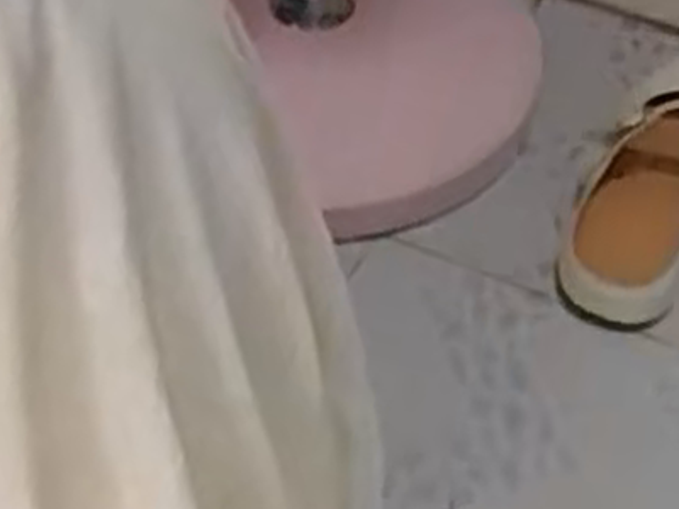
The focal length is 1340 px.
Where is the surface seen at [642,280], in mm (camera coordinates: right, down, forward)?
(185, 16, 812)

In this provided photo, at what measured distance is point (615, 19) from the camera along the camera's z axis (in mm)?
988

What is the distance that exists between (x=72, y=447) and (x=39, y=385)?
17 mm

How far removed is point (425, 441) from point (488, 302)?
11.6 centimetres

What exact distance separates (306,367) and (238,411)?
0.03 m

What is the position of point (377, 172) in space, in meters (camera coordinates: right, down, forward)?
(0.024, -0.051, 0.822)

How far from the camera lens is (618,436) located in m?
0.75

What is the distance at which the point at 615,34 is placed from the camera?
981mm

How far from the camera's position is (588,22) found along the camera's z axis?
98.8 cm

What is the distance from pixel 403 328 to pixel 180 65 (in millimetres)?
519

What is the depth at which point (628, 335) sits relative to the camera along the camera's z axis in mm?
799

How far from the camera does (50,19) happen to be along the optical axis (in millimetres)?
265

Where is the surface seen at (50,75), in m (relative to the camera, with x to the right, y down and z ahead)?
(-0.057, -0.036, 0.269)

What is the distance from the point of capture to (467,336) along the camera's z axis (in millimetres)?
800

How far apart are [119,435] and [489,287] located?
548mm

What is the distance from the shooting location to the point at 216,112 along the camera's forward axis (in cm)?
30.7

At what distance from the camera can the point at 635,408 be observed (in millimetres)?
768
